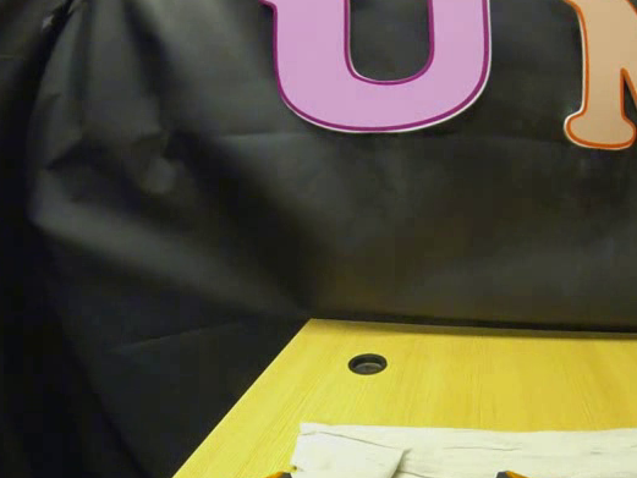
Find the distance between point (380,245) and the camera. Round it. about 18 in
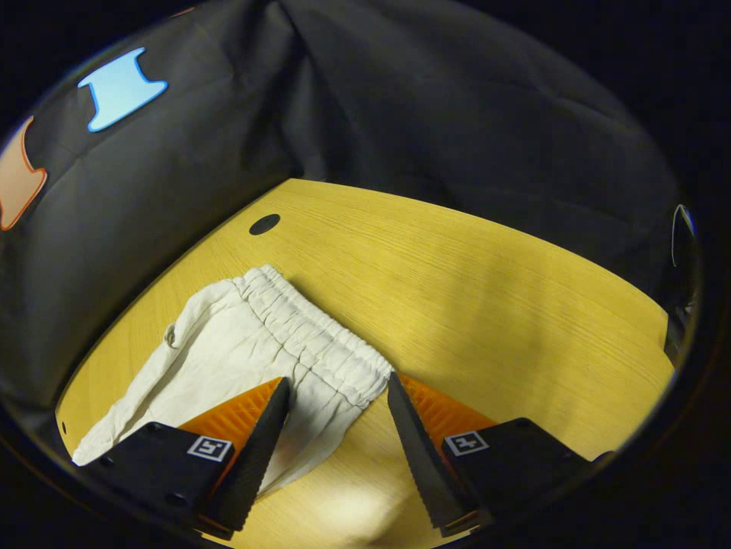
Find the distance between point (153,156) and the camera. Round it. about 10 in
